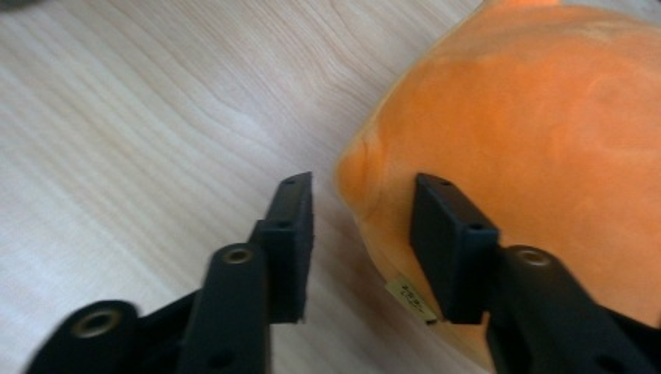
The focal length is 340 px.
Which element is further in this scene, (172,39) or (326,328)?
(172,39)

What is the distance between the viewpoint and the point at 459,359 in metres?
0.15

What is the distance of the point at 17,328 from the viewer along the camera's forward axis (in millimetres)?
118

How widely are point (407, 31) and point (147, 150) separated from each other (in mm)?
162

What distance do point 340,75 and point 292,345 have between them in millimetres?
136

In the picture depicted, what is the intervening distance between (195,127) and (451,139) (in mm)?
112

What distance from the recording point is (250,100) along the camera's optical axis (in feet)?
0.55

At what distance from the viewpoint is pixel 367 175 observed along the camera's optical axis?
11.3cm

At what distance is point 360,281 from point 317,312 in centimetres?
2.4

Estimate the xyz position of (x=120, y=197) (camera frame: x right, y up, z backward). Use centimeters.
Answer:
(-8.6, -0.4, -13.9)

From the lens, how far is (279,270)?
7.5cm

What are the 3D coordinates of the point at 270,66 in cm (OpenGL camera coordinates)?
(-3.1, 6.3, -17.6)

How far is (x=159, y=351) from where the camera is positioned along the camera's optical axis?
2.39 inches

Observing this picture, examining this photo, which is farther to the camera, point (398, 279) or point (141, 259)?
point (141, 259)

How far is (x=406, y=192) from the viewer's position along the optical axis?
11.2cm

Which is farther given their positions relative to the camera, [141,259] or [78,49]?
[78,49]

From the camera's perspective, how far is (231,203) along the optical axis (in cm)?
14.9

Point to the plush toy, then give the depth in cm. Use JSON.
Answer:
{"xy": [532, 117], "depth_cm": 10.8}
